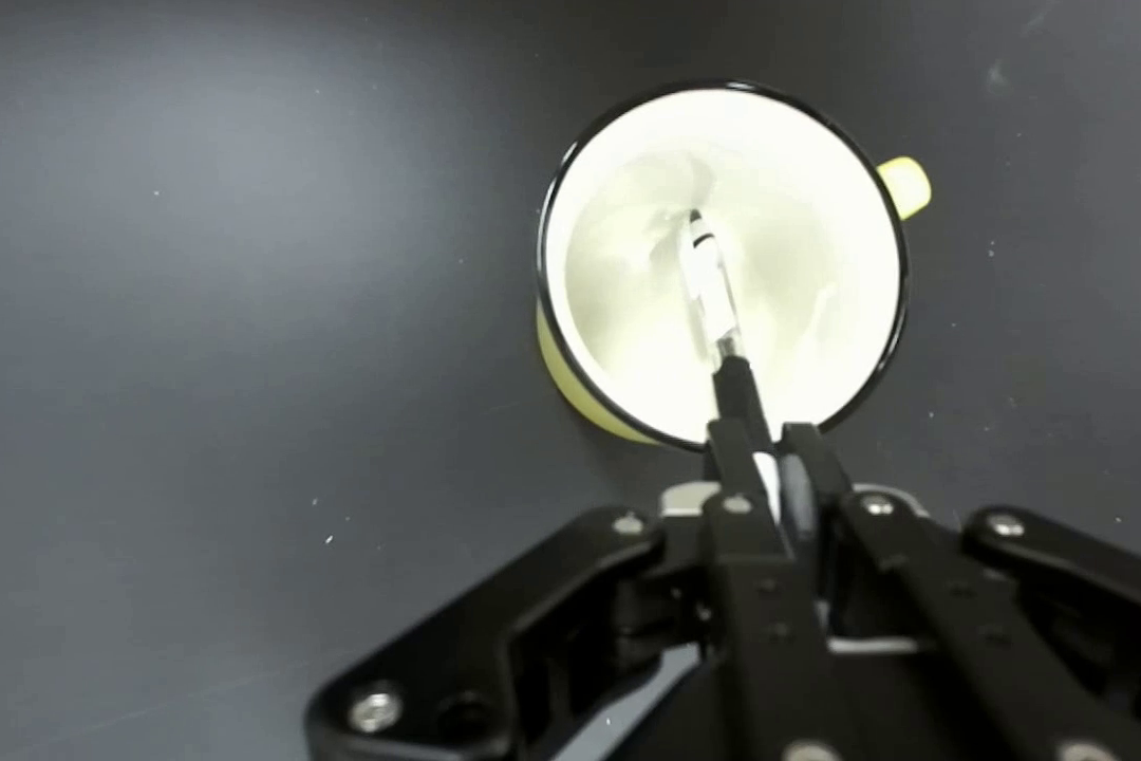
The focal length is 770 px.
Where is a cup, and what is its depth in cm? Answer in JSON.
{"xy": [724, 149], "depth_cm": 20.5}
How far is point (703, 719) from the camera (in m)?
0.09
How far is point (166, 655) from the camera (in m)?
0.24
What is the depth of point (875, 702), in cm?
8.6
